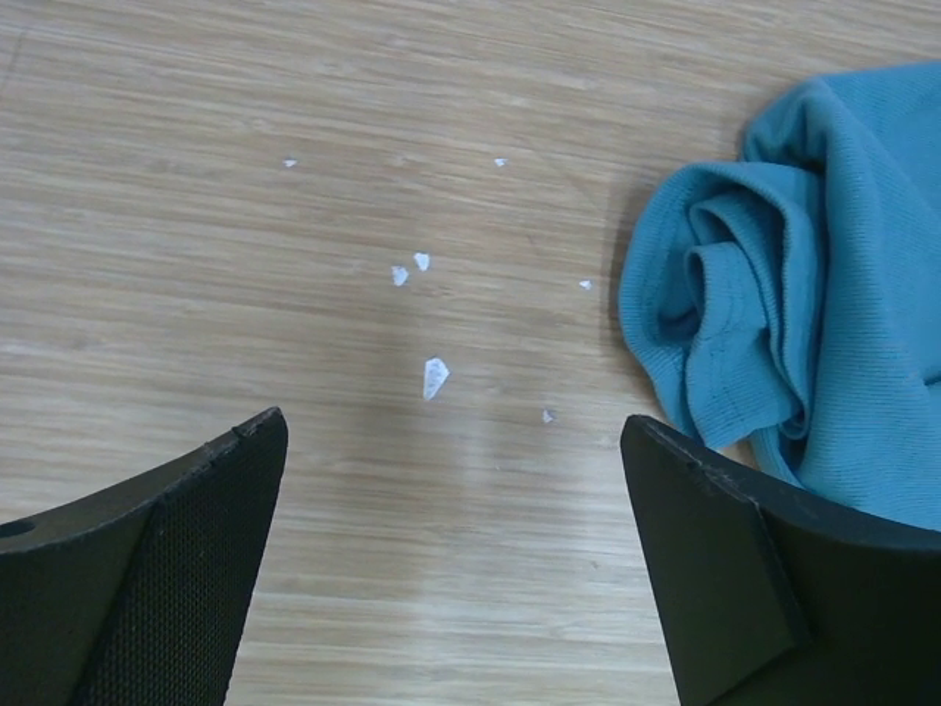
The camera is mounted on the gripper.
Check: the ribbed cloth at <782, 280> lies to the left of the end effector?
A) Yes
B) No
B
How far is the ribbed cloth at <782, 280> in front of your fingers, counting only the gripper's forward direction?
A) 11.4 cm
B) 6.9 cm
B
